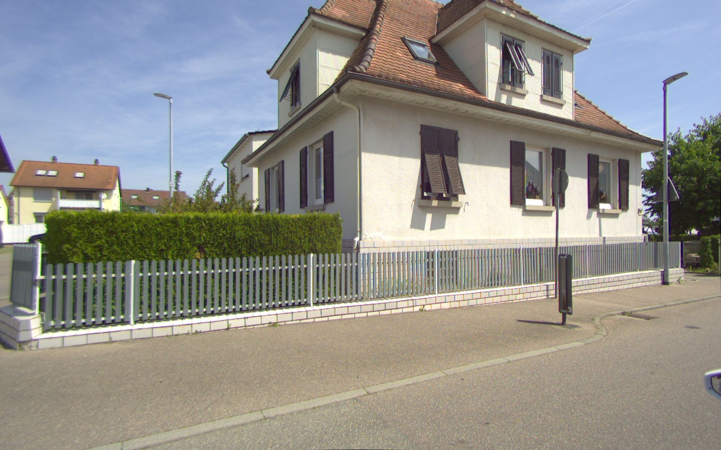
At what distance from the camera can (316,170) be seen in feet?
34.6

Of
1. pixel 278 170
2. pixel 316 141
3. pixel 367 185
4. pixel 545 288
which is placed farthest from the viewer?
pixel 278 170

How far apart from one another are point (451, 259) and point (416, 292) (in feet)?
3.44

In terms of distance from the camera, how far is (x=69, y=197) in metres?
44.6

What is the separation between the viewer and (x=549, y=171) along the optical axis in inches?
428

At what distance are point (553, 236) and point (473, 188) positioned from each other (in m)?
2.19

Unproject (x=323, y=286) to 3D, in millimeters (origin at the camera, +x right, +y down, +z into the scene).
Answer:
(-694, 970, 6373)

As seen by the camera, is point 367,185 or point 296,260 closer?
point 296,260

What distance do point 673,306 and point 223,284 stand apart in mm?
9339

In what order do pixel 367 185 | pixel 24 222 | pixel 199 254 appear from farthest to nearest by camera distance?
1. pixel 24 222
2. pixel 367 185
3. pixel 199 254

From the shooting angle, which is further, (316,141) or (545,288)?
(316,141)

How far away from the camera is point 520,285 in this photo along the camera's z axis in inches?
337

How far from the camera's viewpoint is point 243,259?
6115 mm

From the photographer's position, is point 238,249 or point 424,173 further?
point 424,173

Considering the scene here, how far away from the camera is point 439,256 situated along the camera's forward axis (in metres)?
7.50

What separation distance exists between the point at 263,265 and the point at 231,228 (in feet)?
2.61

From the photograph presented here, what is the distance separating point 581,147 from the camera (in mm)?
11726

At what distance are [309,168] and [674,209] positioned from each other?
22.0m

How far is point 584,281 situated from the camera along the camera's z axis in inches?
388

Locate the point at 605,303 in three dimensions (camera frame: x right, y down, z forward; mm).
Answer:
(5257, 1581, 8039)

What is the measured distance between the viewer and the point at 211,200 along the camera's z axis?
7.07 meters

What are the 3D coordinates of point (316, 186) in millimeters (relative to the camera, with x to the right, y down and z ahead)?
(-1350, -1126, 10530)

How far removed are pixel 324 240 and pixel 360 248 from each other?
1.13 metres
